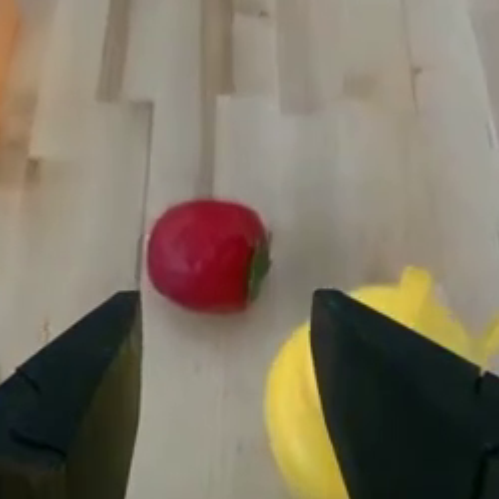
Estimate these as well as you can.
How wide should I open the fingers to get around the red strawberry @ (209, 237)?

6.6 centimetres

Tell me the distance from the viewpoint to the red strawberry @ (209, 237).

33.9 centimetres

